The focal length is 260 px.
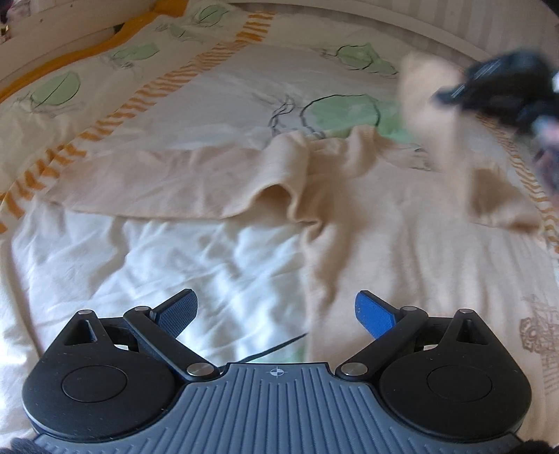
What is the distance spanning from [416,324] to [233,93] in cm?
46.4

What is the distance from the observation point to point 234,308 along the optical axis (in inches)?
6.82

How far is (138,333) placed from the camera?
0.074 meters

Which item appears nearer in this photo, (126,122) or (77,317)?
(77,317)

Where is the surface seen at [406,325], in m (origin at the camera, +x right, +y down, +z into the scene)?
(0.046, 0.033, 0.080)

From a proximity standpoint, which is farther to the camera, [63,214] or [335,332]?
[63,214]

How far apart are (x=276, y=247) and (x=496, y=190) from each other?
35.1 cm

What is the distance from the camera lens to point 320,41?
717 millimetres

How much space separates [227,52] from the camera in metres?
0.593

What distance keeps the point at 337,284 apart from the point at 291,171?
0.103m

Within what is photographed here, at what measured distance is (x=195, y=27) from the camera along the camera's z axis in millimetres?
691

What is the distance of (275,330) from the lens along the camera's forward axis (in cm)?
16.4

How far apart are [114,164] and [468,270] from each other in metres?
0.410

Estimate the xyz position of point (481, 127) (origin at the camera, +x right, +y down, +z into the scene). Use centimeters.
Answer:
(53.9, -27.8, 48.2)

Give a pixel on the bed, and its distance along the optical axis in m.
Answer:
(168, 258), 0.195 m

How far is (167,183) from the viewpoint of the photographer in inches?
9.83

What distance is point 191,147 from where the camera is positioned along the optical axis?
29.6 centimetres

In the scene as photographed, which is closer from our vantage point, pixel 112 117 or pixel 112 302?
pixel 112 302
